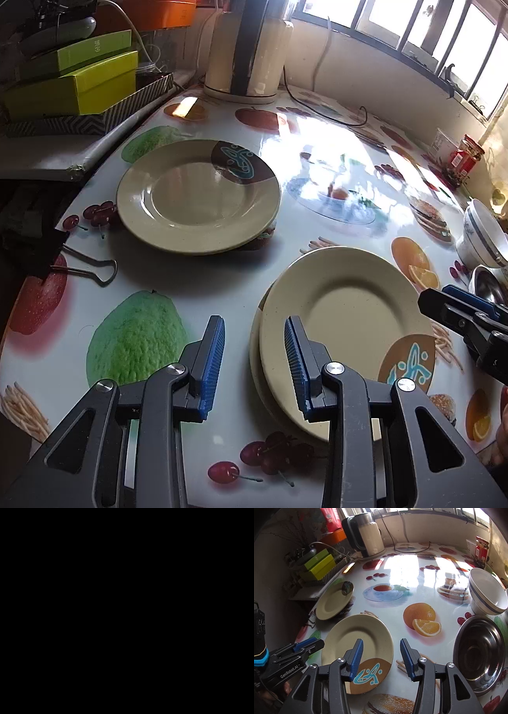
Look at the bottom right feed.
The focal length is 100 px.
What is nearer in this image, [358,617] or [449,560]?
[358,617]

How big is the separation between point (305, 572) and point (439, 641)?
0.661 meters

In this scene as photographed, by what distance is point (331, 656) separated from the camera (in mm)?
173

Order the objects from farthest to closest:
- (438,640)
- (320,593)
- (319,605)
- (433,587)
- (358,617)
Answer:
(320,593) → (319,605) → (433,587) → (358,617) → (438,640)

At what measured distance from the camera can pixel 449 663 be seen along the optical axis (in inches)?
2.48

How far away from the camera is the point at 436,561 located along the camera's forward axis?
270 mm

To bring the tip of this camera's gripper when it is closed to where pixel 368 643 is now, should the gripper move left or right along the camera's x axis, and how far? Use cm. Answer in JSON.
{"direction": "left", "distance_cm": 2.2}

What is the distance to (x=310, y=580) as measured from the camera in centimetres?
42.3

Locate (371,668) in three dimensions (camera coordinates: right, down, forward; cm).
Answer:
(-1.4, 8.1, 13.3)

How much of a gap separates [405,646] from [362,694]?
0.120m

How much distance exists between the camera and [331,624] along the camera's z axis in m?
0.235

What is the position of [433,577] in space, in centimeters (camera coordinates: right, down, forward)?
(14.5, -10.4, 22.7)

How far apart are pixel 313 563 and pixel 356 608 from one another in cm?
39.4

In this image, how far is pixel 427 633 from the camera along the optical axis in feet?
0.514

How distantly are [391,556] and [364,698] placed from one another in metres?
0.475

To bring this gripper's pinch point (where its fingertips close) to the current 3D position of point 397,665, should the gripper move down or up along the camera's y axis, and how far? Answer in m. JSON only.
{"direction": "down", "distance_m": 0.044}

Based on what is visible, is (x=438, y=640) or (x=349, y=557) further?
(x=349, y=557)

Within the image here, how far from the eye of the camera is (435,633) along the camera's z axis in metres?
0.151

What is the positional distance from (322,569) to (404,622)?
47.1cm

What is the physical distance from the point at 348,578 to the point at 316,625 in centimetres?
21.3

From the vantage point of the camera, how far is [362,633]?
17.7 centimetres

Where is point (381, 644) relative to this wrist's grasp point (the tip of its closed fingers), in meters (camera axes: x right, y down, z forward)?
(0.000, 0.009, 0.019)

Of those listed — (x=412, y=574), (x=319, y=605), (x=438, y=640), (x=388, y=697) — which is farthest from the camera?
(x=319, y=605)

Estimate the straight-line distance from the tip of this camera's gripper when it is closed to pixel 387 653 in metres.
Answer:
0.021

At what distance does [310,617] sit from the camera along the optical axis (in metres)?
0.289

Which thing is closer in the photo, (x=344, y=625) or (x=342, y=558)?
(x=344, y=625)

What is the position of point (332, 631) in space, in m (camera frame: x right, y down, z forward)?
(-0.106, 0.035, 0.191)
